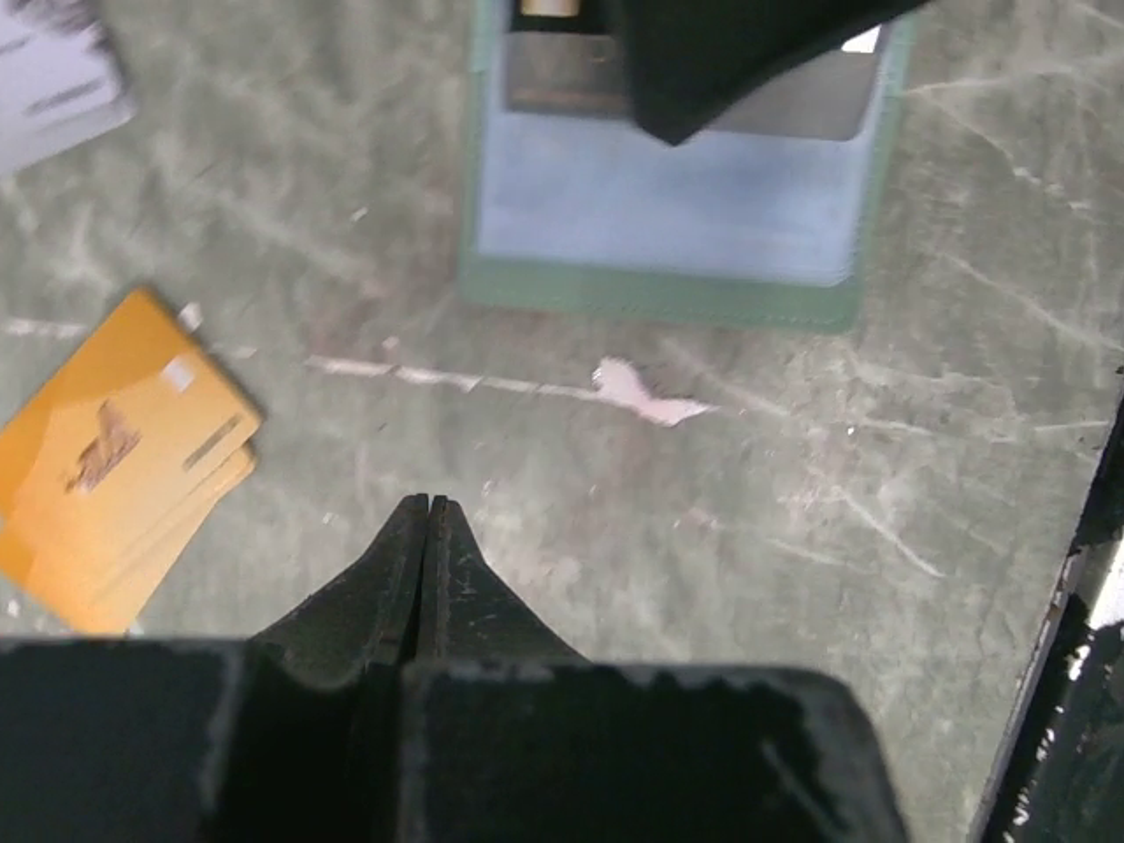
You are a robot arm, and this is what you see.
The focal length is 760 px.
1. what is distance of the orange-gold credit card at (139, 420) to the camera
23.2 cm
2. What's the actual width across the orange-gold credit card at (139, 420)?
5.5 cm
